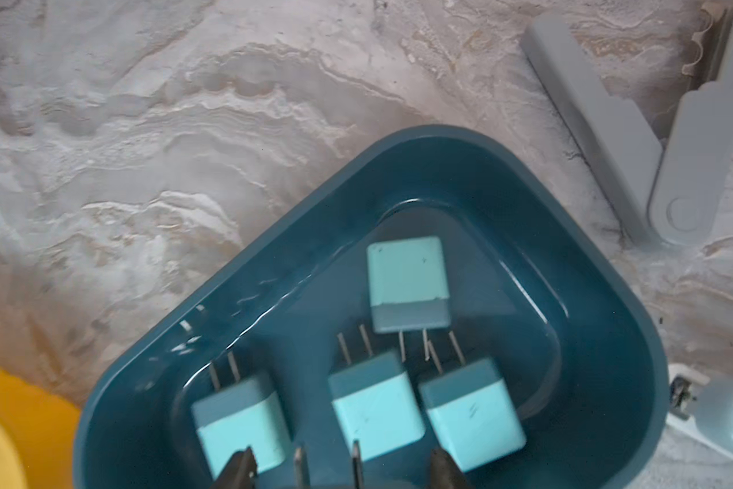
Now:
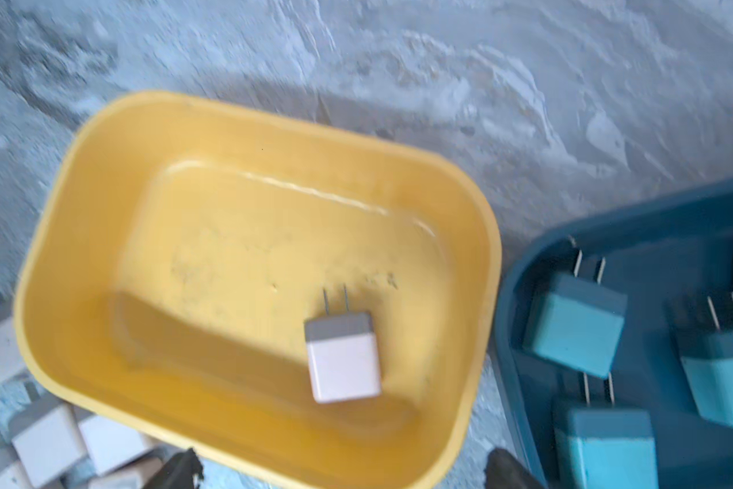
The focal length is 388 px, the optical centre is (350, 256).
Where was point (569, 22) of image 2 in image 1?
[239, 135]
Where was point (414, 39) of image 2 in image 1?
[99, 210]
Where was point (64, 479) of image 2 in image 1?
out of view
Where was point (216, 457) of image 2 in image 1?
out of view
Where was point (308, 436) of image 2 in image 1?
out of view
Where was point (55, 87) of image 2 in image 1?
out of view
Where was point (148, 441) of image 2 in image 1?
out of view
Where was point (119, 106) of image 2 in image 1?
out of view
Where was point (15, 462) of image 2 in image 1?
out of view
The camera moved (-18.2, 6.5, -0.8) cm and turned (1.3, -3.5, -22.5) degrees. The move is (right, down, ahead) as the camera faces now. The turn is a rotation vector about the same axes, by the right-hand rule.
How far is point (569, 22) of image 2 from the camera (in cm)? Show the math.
Same point in image 1: (239, 135)
Lens distortion: small, but non-square pixels can throw off triangulation
Depth: about 27.5 cm
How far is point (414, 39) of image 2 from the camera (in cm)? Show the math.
Same point in image 1: (99, 210)
Lens distortion: small, but non-square pixels can throw off triangulation
Depth: about 28.6 cm
